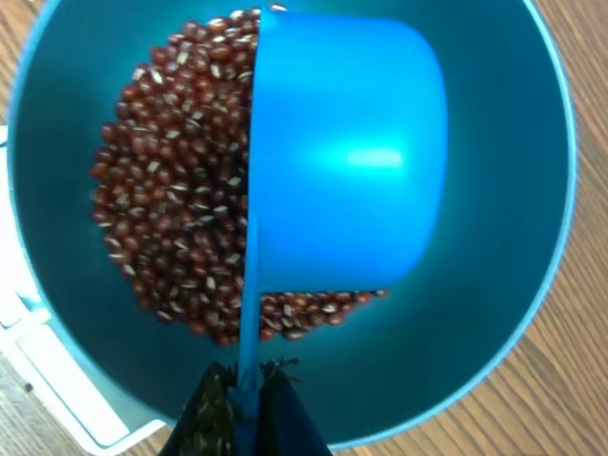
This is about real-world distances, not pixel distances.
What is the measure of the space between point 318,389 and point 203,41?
13.6 centimetres

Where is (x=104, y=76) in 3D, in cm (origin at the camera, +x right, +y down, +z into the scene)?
(-6.8, -5.2, 14.4)

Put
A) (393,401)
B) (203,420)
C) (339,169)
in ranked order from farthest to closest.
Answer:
(393,401)
(339,169)
(203,420)

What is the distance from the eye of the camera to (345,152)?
0.334ft

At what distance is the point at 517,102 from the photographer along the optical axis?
0.15 m

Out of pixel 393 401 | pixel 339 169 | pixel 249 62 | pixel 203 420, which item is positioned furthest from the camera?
pixel 249 62

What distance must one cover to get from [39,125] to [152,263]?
61 millimetres

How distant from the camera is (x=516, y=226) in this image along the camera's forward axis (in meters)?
0.16

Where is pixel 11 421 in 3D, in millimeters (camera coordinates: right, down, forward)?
(-145, 96, 202)

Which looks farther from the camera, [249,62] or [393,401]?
[249,62]

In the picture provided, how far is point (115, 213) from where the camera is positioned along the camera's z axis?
152 millimetres

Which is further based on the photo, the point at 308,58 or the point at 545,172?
the point at 545,172

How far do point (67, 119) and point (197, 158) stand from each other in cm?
4.6

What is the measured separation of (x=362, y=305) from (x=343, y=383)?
0.04m

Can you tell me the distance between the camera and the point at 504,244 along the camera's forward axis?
16.0 cm

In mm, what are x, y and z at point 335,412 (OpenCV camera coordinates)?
(10, 61, 147)

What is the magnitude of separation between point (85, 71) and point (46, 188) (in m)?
0.04

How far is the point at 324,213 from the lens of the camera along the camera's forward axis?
0.338 feet

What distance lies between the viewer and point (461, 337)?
15.5 cm

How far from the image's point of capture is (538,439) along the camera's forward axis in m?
0.28

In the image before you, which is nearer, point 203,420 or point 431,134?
point 203,420

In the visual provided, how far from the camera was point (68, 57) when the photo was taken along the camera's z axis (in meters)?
0.12

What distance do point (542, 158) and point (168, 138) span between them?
0.418 feet
